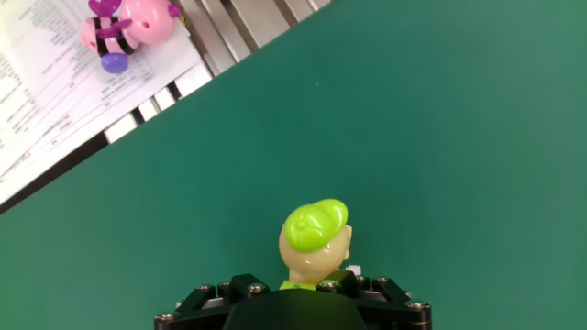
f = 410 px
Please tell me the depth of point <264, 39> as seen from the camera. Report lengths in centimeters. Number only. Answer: 36.4
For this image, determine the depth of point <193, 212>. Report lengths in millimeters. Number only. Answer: 346
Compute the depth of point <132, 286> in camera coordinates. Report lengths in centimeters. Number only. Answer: 34.6
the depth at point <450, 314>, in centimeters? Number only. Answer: 29.3
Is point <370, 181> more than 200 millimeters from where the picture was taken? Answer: yep
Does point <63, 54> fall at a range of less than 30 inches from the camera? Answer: yep
